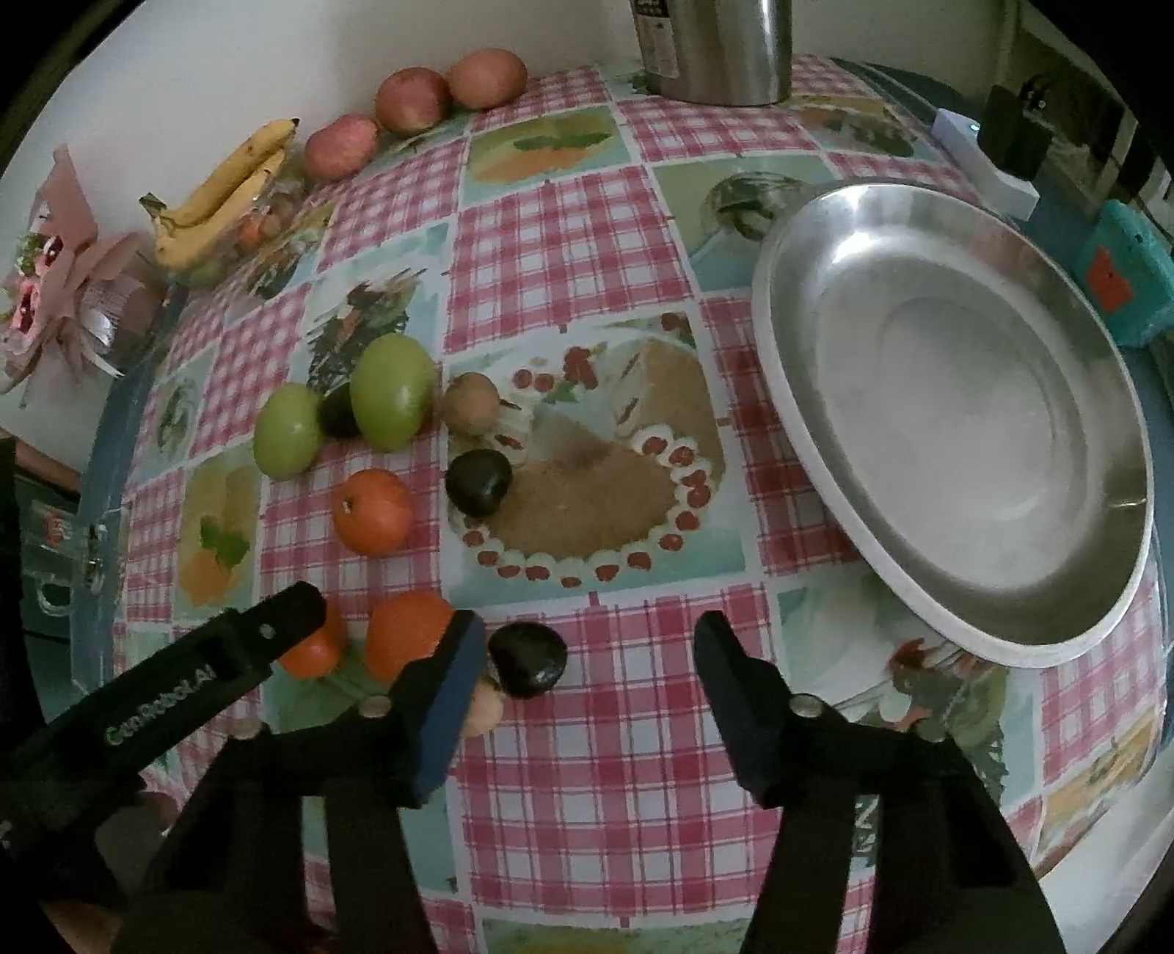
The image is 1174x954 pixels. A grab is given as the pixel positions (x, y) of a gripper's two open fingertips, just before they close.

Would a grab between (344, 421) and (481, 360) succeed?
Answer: Yes

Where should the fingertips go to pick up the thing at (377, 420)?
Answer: [[365, 461], [447, 346]]

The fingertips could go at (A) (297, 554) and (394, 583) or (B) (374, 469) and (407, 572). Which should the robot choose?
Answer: B

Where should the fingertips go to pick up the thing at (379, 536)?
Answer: [[334, 553], [448, 479]]

